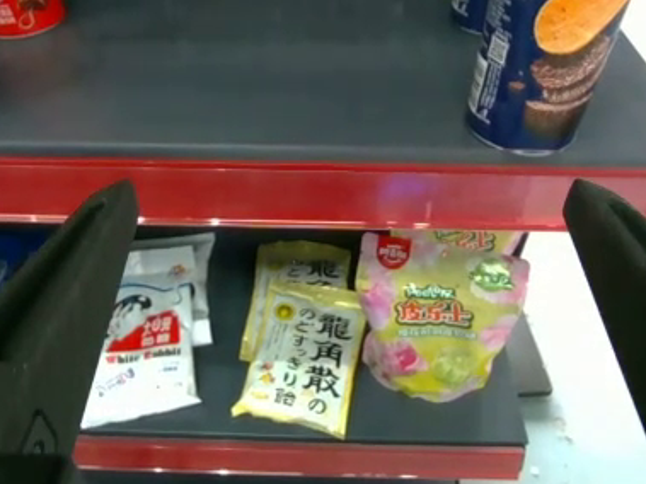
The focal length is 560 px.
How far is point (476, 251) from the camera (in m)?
0.587
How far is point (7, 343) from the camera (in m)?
0.083
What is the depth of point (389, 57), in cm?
40.9
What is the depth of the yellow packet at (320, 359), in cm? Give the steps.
Physical size ≈ 12.1 cm
Edges: (260, 346), (355, 367)
Size in pixels = √((355 − 260)² + (367 − 346)²) = 97 px
Depth = focal length × physical size ÷ size in pixels = 560 × 12.1 ÷ 97 = 69.9 cm
